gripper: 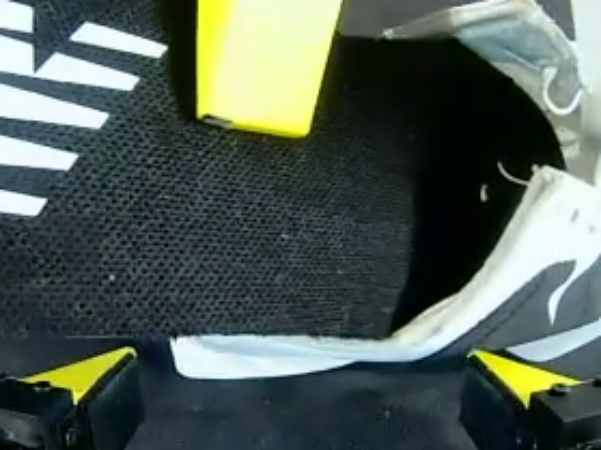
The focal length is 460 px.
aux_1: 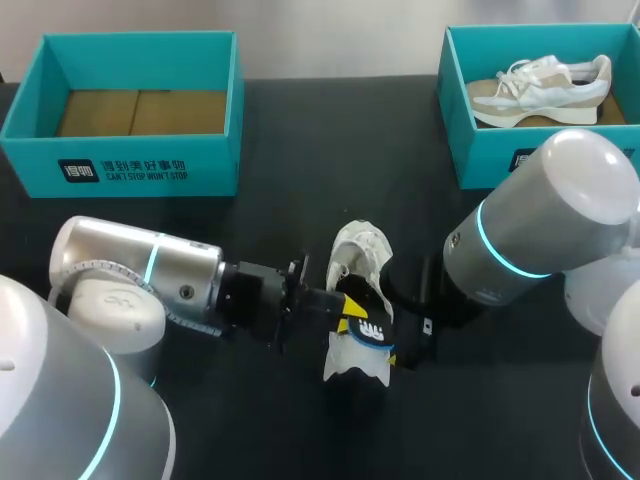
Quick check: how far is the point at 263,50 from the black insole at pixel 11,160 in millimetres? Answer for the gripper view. 40
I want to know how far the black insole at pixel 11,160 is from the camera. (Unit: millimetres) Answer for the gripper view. 49
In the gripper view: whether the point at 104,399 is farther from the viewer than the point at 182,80 Yes
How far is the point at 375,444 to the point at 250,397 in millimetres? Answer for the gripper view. 57
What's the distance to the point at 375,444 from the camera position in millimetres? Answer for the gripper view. 176
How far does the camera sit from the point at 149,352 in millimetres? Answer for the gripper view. 186
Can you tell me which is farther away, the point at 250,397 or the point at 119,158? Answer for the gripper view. point at 250,397
